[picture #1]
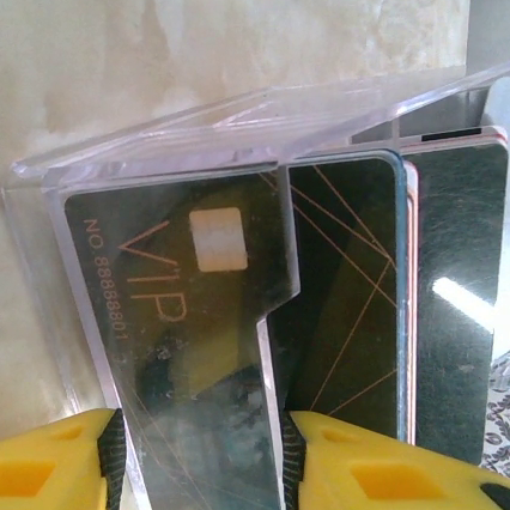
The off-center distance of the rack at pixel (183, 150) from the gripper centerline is 0.3 centimetres to the left.
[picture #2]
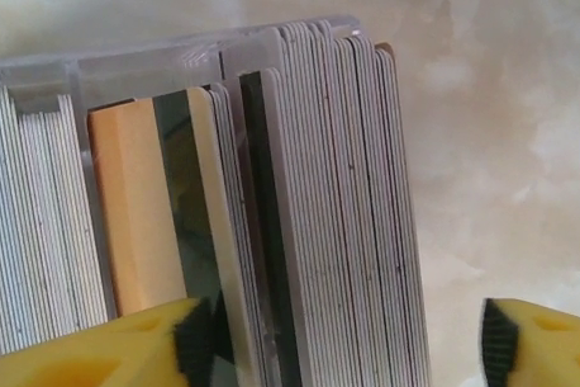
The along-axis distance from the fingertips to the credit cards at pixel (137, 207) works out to 2.4 centimetres.
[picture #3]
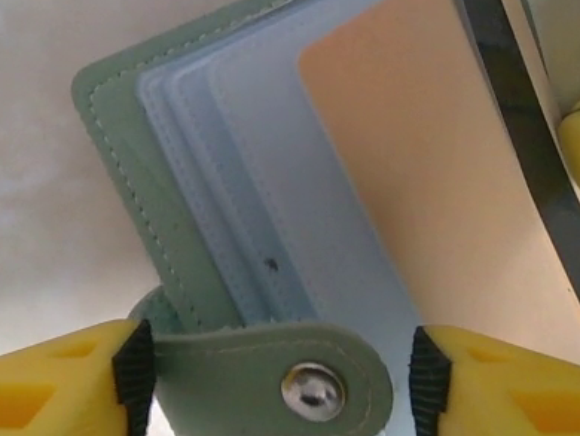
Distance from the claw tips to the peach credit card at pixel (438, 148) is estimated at 4.4 centimetres.
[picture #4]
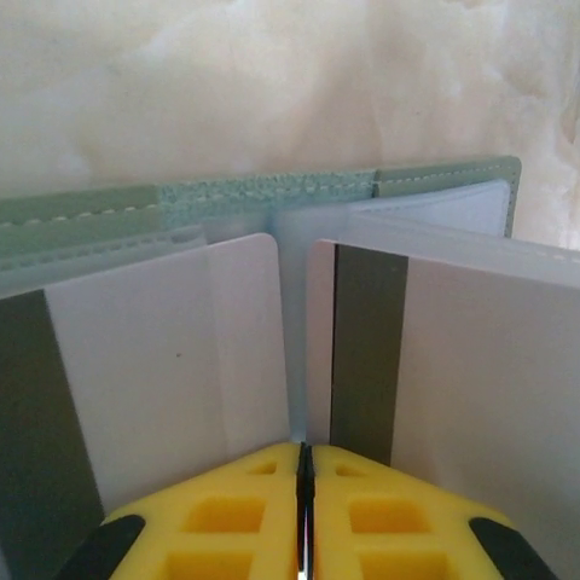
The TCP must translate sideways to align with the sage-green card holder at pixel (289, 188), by 0.4 centimetres to the left.
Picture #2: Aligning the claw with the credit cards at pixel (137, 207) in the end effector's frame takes 4.7 centimetres to the left and 1.0 centimetres up.
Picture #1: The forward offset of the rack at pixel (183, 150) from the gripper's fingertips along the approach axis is 1.0 centimetres.
